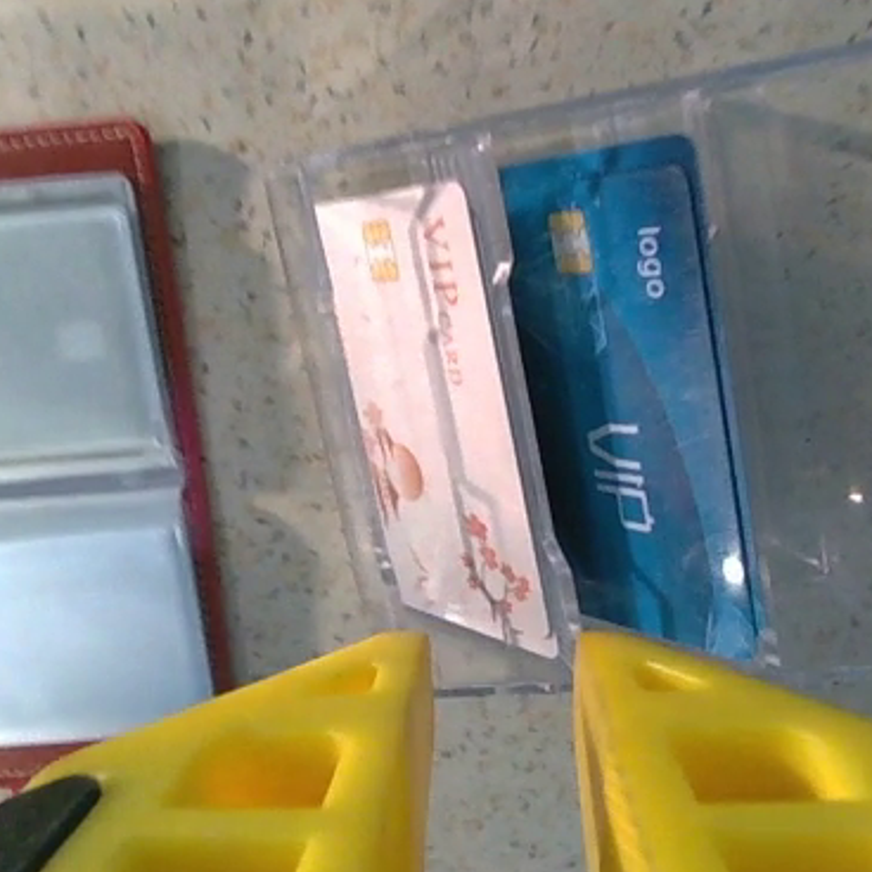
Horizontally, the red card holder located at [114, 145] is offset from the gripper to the left.
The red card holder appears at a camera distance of 19.8 centimeters.
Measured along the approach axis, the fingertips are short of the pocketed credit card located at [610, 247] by 8.0 centimeters.
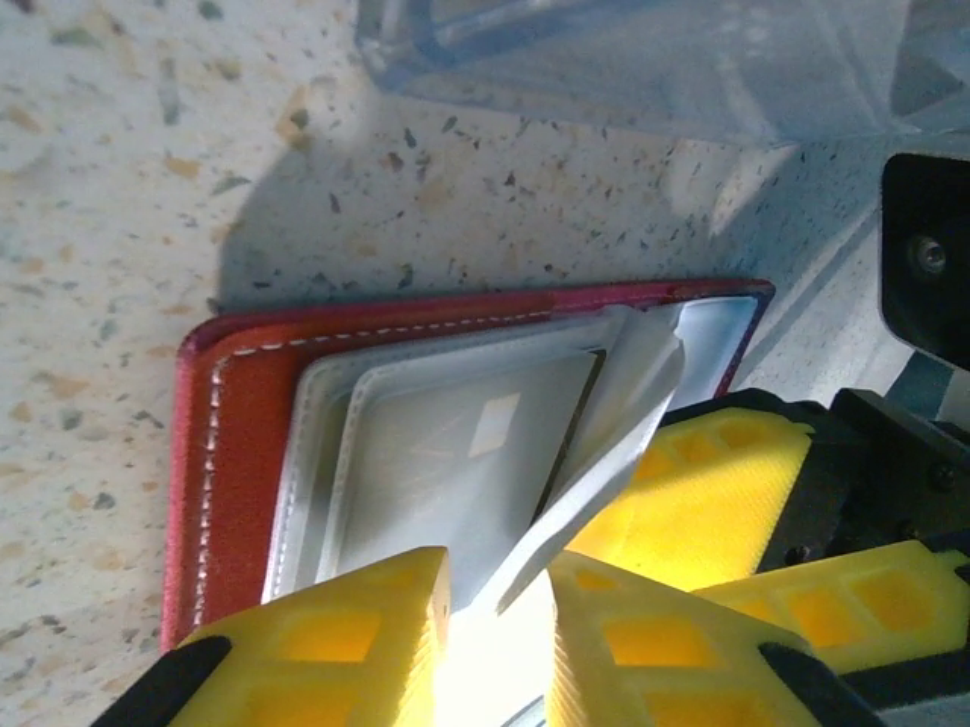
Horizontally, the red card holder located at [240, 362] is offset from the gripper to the left.
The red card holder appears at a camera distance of 6.2 centimeters.
